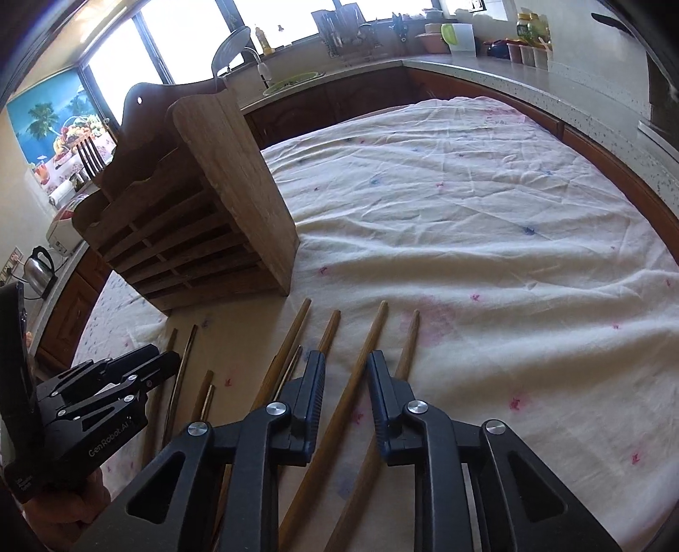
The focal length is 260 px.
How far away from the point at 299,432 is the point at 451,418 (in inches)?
2.75

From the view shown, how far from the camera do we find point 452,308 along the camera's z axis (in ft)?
0.429

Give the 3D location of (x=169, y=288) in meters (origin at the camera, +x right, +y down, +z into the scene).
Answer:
(-0.141, -0.002, 0.177)

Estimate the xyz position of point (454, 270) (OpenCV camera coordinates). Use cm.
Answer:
(6.4, -1.3, 14.4)

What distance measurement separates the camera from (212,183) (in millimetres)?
108

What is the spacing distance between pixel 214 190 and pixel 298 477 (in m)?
0.145

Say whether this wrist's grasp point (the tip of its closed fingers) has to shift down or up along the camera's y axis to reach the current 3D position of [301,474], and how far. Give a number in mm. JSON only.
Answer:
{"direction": "down", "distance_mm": 51}

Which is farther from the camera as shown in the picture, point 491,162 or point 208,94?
point 491,162

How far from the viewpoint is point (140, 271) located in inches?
6.24

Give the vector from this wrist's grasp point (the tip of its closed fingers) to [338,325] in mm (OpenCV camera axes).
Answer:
(-5, -17, 18)

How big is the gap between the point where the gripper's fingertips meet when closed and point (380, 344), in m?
0.020

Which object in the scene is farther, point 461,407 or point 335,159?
point 335,159

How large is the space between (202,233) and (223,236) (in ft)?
0.045

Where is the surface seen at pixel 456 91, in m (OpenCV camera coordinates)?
(0.285, -0.512, 0.476)

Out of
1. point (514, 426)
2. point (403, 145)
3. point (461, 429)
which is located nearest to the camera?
point (461, 429)

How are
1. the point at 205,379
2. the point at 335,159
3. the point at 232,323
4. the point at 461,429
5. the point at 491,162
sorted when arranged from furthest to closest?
1. the point at 335,159
2. the point at 491,162
3. the point at 232,323
4. the point at 205,379
5. the point at 461,429

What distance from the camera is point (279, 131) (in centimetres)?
101.6

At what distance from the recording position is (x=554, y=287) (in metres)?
0.115

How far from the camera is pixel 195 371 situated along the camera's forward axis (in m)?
0.157

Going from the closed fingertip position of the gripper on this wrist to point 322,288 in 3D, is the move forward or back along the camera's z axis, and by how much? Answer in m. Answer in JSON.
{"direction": "forward", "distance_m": 0.038}

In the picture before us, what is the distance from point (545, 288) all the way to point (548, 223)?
0.063 meters

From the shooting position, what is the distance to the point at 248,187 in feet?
0.455

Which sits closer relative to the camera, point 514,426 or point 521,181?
point 514,426

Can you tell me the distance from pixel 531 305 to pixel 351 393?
0.348 feet

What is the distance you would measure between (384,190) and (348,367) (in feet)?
0.511

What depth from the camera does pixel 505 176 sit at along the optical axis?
7.22 inches

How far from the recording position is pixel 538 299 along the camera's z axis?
115mm
